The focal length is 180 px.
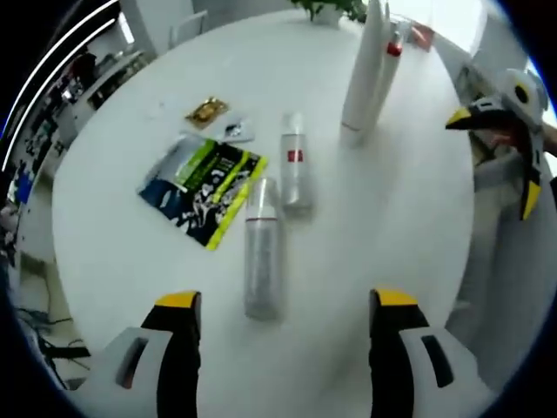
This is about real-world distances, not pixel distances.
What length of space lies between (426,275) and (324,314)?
12.4 cm

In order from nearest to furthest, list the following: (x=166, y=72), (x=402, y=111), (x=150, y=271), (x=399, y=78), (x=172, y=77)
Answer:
1. (x=150, y=271)
2. (x=402, y=111)
3. (x=399, y=78)
4. (x=172, y=77)
5. (x=166, y=72)

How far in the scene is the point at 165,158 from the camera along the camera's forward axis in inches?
8.64

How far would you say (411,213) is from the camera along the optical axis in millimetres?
177

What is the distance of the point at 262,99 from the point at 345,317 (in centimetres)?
31.0

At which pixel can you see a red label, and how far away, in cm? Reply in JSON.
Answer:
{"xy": [295, 157], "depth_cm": 17.6}

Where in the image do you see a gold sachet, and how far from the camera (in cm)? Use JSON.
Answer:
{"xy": [206, 111], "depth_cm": 25.5}

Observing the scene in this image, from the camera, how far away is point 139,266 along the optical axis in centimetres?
16.8

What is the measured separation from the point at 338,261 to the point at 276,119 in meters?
0.197

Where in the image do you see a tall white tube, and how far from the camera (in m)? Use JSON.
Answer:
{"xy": [364, 70], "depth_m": 0.113}

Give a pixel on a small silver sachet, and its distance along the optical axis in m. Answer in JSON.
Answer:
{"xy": [234, 131], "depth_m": 0.231}

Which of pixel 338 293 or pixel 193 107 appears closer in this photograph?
pixel 338 293

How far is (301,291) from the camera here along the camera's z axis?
15.6 cm

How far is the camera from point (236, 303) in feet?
0.505

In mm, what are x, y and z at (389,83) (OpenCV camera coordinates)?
(123, -145, 151)

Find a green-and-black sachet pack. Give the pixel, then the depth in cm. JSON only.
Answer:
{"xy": [205, 183], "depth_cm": 20.0}

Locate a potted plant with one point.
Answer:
(331, 10)

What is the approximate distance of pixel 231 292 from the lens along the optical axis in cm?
15.8

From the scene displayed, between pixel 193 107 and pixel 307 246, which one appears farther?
pixel 193 107

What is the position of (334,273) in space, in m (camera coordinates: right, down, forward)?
(0.048, 0.061, 0.161)

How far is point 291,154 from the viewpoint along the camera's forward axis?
6.97 inches

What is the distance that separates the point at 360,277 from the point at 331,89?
0.292m

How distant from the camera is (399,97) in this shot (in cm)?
26.3
